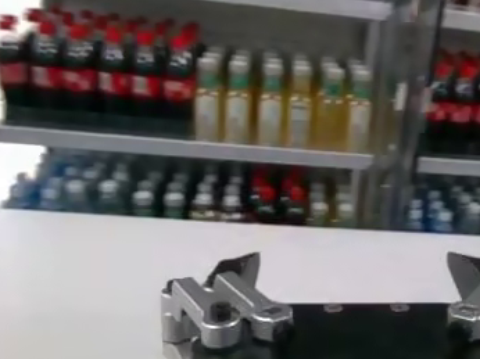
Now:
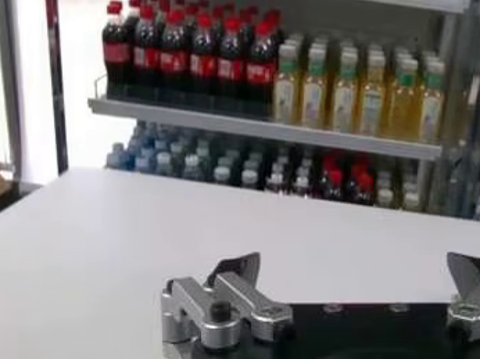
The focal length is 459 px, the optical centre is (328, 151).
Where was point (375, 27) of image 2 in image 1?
[298, 36]
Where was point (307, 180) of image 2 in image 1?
[237, 199]
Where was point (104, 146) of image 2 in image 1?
[6, 177]
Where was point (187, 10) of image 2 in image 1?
[95, 24]
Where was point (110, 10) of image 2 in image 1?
[1, 25]
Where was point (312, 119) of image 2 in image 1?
[238, 135]
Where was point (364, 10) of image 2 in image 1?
[286, 19]
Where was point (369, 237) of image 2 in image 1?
[303, 262]
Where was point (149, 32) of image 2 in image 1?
[49, 49]
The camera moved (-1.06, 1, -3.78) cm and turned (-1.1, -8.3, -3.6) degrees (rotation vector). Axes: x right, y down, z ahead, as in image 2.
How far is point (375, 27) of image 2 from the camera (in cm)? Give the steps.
In image 1: (298, 36)
Lens distortion: small
Corrected for the turn = (298, 36) rotated by (1.1, 8.3, 3.6) degrees = (372, 27)
Parallax in x = 372 − 375 = -3 px, too small to triangulate
Estimated depth ≈ 138.2 cm
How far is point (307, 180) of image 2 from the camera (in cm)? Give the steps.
In image 1: (237, 199)
Lens distortion: small
Corrected for the turn = (237, 199) rotated by (1.1, 8.3, 3.6) degrees = (302, 186)
Parallax in y = 186 − 180 = 6 px, too small to triangulate
Estimated depth ≈ 119.8 cm
